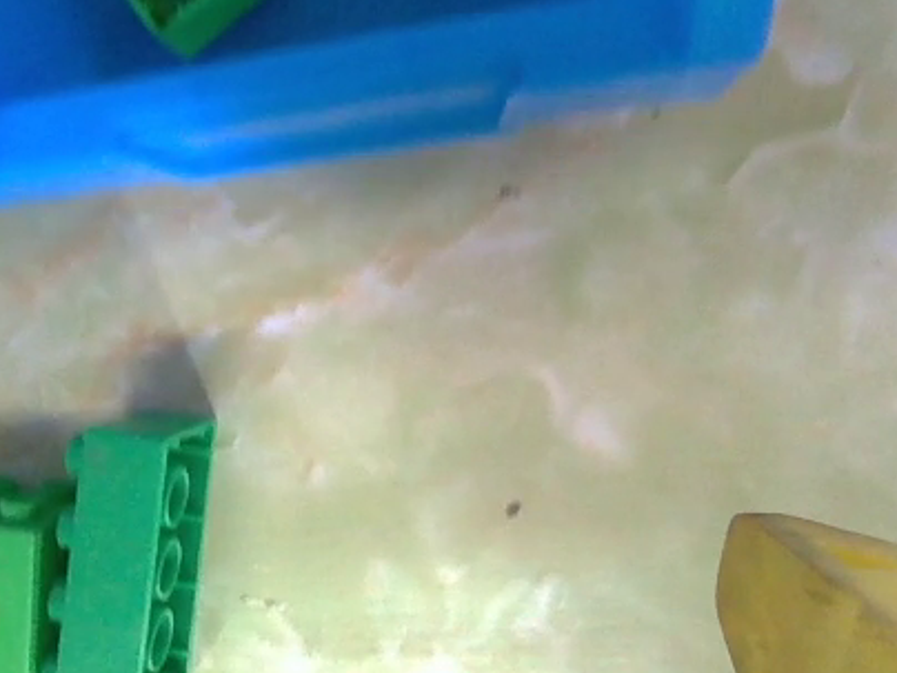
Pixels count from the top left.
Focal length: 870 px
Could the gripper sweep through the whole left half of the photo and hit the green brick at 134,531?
yes

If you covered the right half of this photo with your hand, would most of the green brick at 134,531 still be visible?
yes

